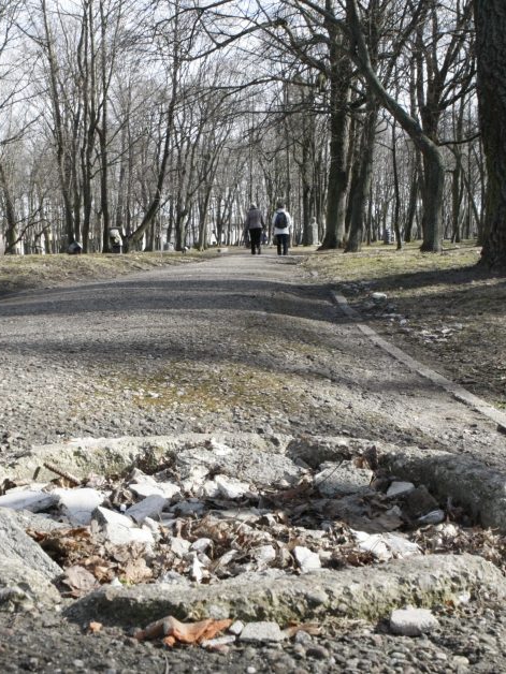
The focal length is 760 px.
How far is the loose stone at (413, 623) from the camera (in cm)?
205.7
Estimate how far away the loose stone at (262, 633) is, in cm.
197.9
